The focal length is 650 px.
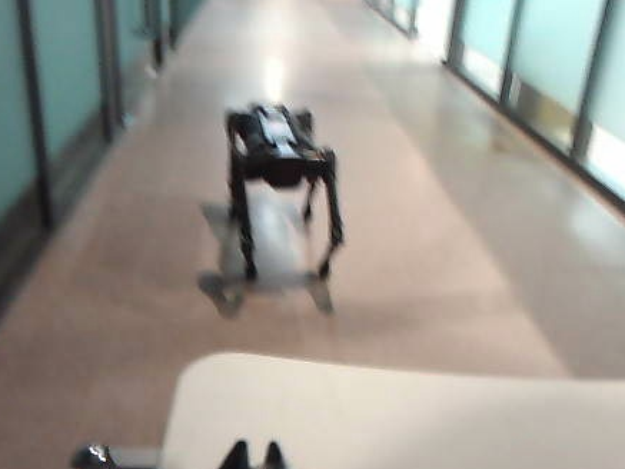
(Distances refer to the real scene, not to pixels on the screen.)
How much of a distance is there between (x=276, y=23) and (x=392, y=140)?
10.902ft

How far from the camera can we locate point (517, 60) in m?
4.085

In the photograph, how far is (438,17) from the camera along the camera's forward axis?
563.4 centimetres

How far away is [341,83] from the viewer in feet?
15.683

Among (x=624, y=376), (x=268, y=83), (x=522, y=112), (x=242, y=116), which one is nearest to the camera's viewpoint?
(x=624, y=376)

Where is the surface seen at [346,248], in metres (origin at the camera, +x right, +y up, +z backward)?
(0.128, -0.051, -2.422)

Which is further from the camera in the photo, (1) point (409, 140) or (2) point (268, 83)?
(2) point (268, 83)

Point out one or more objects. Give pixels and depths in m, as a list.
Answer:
- robot dog [279, 168]: 1.985 m

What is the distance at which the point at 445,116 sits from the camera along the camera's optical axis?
4.130 metres

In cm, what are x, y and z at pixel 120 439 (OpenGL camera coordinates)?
(-43.4, -46.4, -150.1)

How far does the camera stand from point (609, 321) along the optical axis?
2.063m

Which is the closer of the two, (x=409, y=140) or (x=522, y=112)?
(x=409, y=140)

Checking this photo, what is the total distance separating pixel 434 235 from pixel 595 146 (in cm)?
125.7

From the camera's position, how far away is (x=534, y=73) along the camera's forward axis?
385.2 centimetres

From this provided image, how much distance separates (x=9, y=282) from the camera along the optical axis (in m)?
1.989

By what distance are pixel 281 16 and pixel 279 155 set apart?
16.885ft

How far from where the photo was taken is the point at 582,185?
316.5 cm

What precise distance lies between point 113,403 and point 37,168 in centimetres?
99.7
